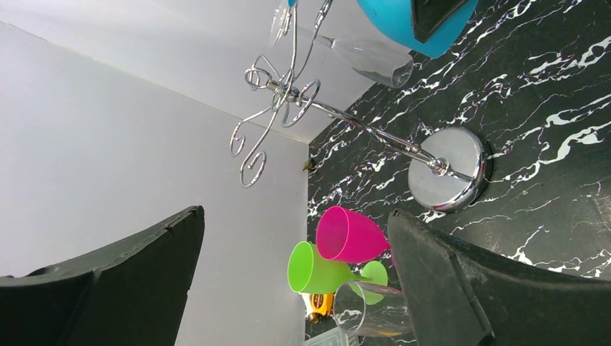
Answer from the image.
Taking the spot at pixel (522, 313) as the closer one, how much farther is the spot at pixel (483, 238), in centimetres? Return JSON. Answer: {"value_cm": 37.8}
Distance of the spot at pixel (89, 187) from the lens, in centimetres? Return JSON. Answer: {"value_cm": 63.8}
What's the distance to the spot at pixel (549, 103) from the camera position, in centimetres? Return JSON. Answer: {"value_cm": 41.6}
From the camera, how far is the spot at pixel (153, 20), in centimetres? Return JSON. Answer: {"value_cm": 66.1}
